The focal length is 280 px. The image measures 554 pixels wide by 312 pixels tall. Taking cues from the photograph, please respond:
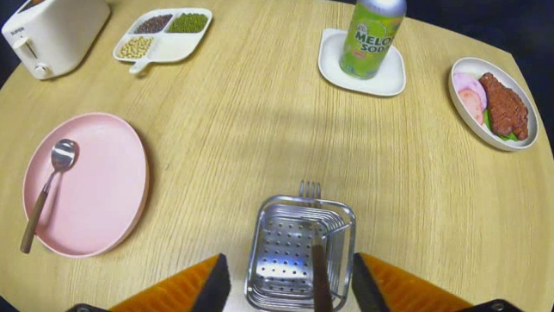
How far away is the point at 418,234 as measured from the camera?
0.29 metres

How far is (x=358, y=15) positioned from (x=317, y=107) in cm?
15.1

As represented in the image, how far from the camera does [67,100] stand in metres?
0.38

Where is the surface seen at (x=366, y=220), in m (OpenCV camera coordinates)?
(0.101, 0.084, 0.300)

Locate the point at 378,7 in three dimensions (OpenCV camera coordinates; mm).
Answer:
(114, -194, 265)

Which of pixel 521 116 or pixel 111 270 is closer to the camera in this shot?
pixel 111 270

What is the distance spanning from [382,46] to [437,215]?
0.833 ft

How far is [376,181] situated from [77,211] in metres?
0.38

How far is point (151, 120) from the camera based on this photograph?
36.0 cm

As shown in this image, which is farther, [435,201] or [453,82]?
[453,82]

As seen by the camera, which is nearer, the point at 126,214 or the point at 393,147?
the point at 126,214

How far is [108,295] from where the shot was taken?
252mm

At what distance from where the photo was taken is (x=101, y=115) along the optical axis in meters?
0.33

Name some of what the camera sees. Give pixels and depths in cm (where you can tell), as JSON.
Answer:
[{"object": "spoon", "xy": [48, 188]}, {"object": "divided dish", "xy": [163, 36], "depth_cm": 41.9}, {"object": "round wooden table", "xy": [249, 118], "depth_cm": 36.3}, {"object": "bottle", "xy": [374, 22], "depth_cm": 28.4}, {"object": "pink plate", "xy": [98, 188], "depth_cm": 30.5}, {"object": "white coaster", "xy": [392, 79], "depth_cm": 39.0}]

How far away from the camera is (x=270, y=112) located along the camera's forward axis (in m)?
0.37

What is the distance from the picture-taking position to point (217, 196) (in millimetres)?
314

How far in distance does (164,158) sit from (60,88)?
30.2cm

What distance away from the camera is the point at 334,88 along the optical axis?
15.29 inches
